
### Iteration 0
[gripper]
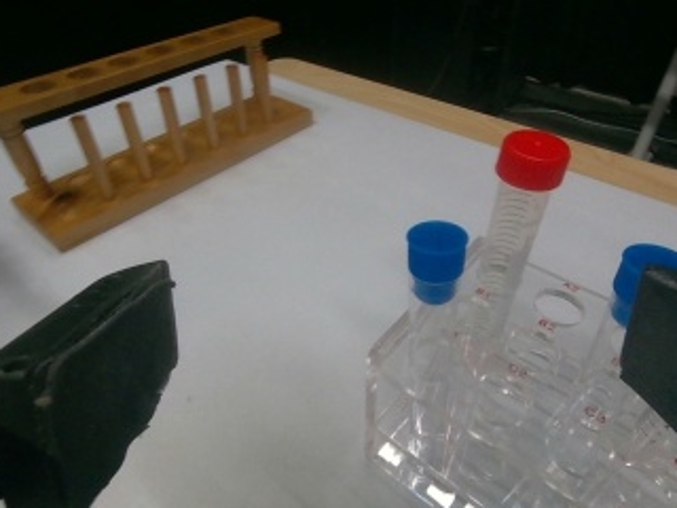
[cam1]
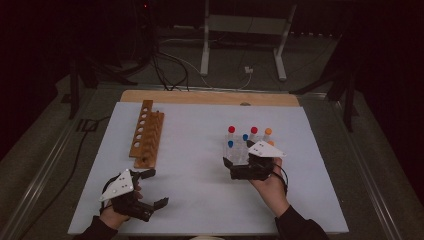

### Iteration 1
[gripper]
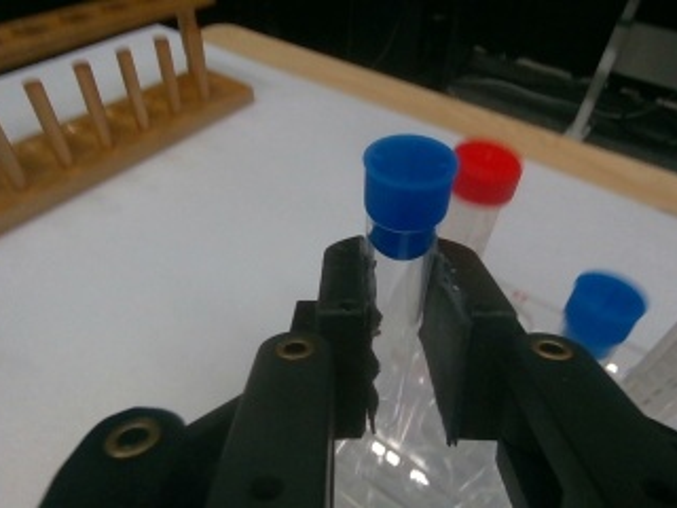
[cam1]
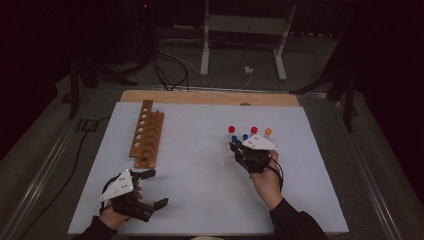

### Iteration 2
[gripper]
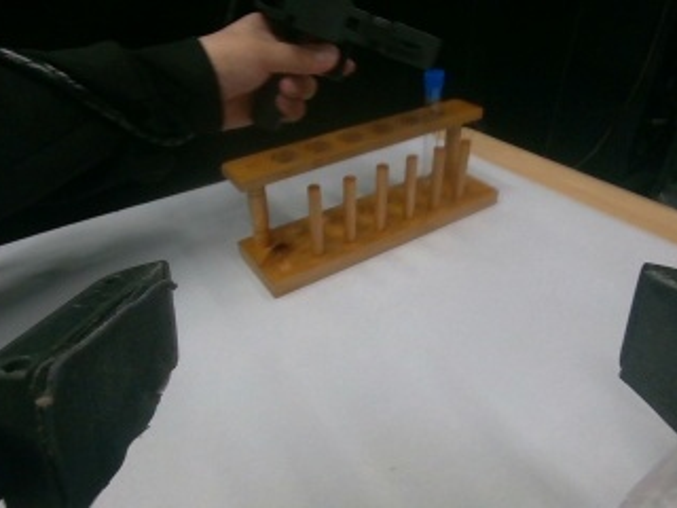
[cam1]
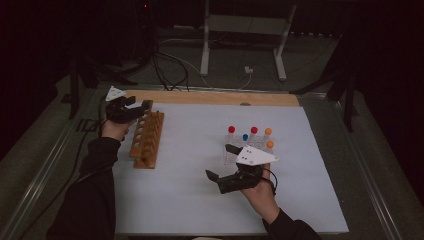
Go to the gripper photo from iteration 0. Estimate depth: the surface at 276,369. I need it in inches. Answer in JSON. {"estimate_in": 9.1}
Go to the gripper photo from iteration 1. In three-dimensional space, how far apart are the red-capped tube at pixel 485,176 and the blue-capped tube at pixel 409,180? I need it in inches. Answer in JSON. {"estimate_in": 2.8}
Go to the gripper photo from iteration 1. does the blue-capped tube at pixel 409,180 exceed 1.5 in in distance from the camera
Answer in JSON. {"estimate": true}
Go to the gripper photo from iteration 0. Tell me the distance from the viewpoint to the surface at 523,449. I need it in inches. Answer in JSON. {"estimate_in": 5.0}
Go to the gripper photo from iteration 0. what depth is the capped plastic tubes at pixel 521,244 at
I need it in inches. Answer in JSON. {"estimate_in": 6.1}
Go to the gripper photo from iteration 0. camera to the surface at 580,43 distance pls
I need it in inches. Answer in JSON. {"estimate_in": 74.1}
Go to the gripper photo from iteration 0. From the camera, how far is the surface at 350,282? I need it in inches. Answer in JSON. {"estimate_in": 10.8}
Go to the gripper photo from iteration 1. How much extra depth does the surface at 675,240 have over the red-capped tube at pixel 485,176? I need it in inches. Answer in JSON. {"estimate_in": 6.8}
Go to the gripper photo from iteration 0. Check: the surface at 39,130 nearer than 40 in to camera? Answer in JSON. {"estimate": true}
